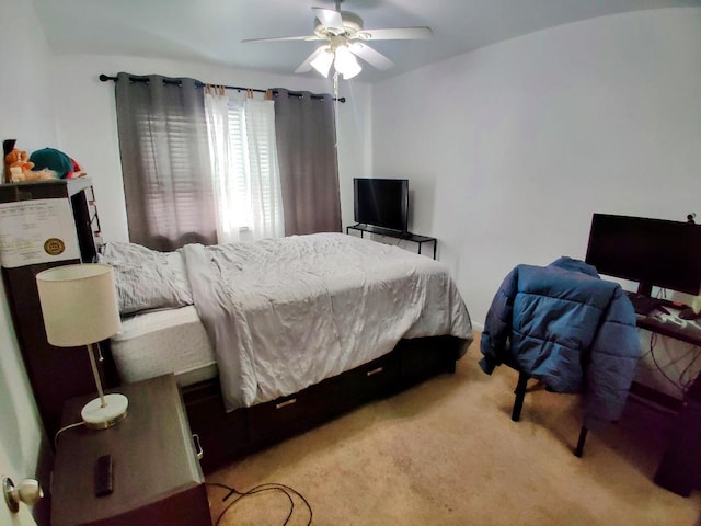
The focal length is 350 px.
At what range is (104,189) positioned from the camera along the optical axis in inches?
122

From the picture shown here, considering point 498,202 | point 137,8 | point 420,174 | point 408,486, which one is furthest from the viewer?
point 420,174

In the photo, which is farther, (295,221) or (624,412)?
(295,221)

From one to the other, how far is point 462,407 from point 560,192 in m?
1.67

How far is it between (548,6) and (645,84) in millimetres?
741

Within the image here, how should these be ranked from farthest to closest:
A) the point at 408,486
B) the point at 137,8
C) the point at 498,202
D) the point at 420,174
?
1. the point at 420,174
2. the point at 498,202
3. the point at 137,8
4. the point at 408,486

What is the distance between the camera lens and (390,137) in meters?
3.92

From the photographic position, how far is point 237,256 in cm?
255

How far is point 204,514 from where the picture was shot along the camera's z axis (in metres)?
1.00

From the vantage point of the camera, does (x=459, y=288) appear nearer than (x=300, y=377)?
No

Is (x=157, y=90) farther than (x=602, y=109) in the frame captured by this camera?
Yes

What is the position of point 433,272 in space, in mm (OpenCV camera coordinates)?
(553, 62, 2316)

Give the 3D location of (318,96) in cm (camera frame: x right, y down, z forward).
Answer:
(-35, -181, 378)

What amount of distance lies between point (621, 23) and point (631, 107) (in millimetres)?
499

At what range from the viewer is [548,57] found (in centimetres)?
244

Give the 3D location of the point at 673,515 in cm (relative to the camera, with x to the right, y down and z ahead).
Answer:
(144, 112, 154)

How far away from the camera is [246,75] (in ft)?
11.4

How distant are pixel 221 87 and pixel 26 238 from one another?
8.86 feet

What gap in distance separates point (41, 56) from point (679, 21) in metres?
3.90

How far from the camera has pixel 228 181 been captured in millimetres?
3488

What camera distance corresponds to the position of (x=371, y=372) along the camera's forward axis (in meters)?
2.15

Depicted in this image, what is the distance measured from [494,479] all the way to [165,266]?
2136 mm

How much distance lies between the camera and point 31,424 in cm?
118
